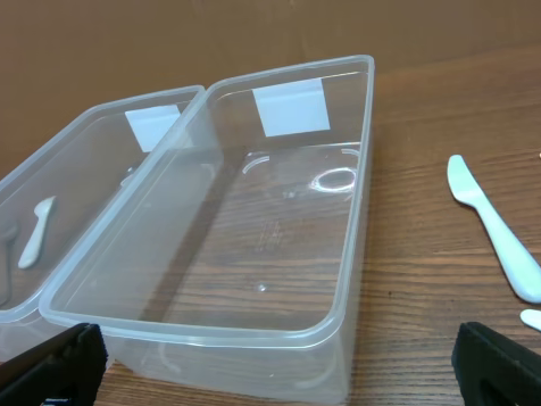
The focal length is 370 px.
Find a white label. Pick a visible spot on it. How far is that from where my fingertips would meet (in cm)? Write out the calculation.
Where the fingertips would meet: pixel (274, 338), depth ≈ 9.5 cm
White label: pixel (290, 110), depth ≈ 42.9 cm
Forward = object depth - fingertip depth = 42.9 - 9.5 = 33.4 cm
Right of the fingertips ≈ 1.8 cm
Down from the fingertips ≈ -14.2 cm
Total distance = √(forward² + right² + down²) = √(33.4² + 1.8² + (-14.2)²) = 36.3 cm
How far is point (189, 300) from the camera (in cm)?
32.0
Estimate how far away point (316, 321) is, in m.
0.270
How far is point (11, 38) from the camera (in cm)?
64.1
